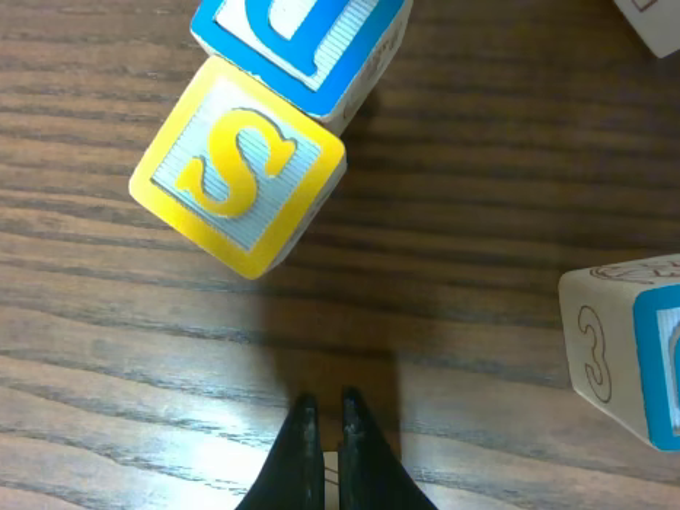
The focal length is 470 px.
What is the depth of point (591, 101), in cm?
10.7
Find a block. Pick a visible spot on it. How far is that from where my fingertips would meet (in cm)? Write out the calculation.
Where the fingertips would meet: pixel (314, 433), depth: about 9.5 cm
Block: pixel (240, 168), depth: about 8.4 cm
Forward = object depth - fingertip depth = 8.4 - 9.5 = -1.1 cm
Right of the fingertips: about -1.3 cm
Down from the fingertips: about -5.1 cm
Distance = sqrt(forward^2 + right^2 + down^2) = sqrt((-1.1)^2 + (-1.3)^2 + (-5.1)^2) = 5.4 cm
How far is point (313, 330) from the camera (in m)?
0.115
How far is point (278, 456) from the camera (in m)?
0.069
